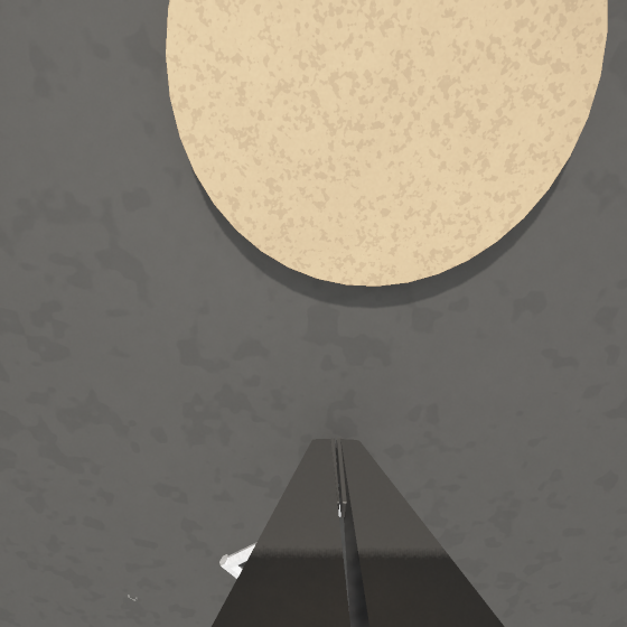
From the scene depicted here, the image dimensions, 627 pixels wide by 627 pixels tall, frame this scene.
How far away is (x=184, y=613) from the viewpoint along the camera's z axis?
167mm

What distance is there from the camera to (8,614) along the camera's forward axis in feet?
0.552

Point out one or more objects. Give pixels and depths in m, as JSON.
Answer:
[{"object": "coaster", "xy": [381, 122], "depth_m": 0.084}]

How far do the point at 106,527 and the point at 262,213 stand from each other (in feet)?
0.421

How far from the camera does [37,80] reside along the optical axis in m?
0.084

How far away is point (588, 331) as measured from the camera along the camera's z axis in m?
0.109

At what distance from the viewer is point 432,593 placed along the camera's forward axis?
0.071 metres

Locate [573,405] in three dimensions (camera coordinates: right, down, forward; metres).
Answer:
(0.077, 0.027, 0.120)

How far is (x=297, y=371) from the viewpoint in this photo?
0.377ft

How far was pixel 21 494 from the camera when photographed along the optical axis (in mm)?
137

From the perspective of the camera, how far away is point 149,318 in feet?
0.355

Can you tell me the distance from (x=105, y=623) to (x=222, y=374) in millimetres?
140

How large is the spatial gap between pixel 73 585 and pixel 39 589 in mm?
15

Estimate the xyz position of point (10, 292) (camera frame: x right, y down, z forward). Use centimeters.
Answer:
(-7.9, -0.5, 10.5)

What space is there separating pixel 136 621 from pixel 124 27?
21.0 centimetres
